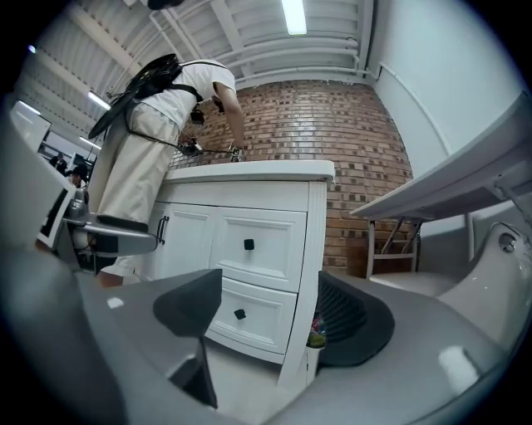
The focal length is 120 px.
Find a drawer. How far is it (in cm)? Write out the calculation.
Pixel: (258, 246)
Edge pixels: (253, 284), (262, 210)
Size in pixels = sqrt((262 - 253)^2 + (284 - 210)^2) = 75 px
Physical size: about 21.6 cm
Distance = focal length * physical size / size in pixels = 120 * 21.6 / 75 = 34.6 cm
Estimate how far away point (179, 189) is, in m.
0.50
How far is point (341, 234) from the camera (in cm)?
70.8
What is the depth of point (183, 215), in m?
0.46
